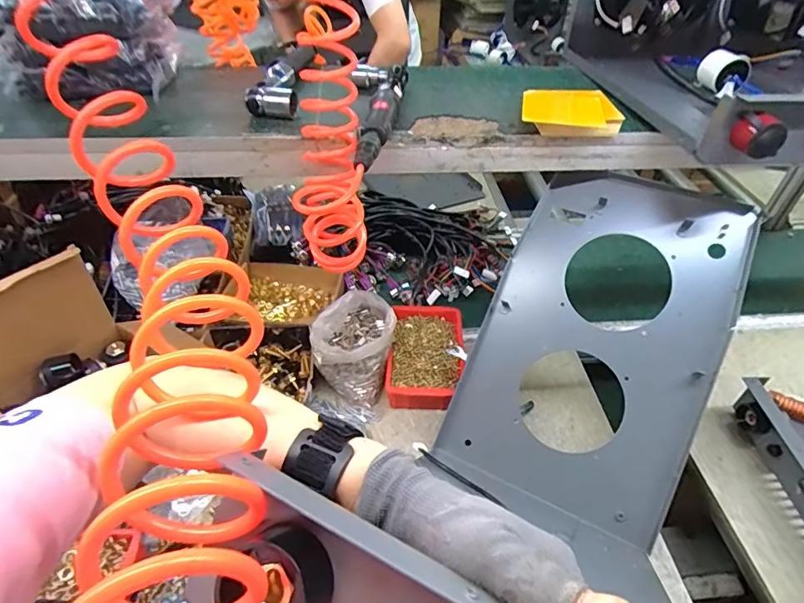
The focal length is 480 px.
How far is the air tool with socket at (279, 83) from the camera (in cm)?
76.6
